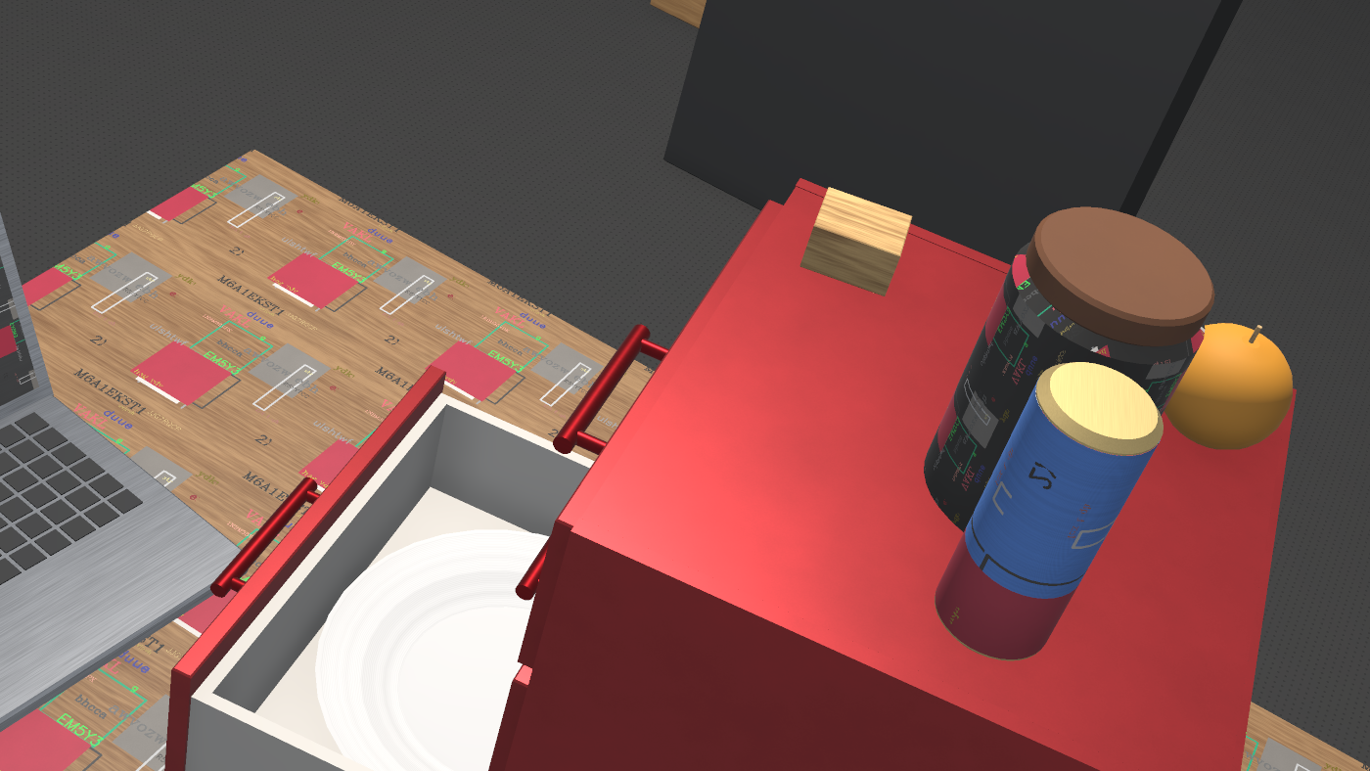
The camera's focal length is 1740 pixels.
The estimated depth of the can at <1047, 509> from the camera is 69.8 centimeters.
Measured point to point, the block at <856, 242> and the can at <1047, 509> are 26.6 centimeters apart.
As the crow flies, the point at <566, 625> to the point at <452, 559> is 38.5 centimeters.
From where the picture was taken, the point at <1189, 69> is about 238.2 centimeters away.
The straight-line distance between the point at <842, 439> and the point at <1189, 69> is 171.6 centimeters.
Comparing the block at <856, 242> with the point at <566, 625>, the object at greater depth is the block at <856, 242>.
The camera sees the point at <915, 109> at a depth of 258.2 centimeters.
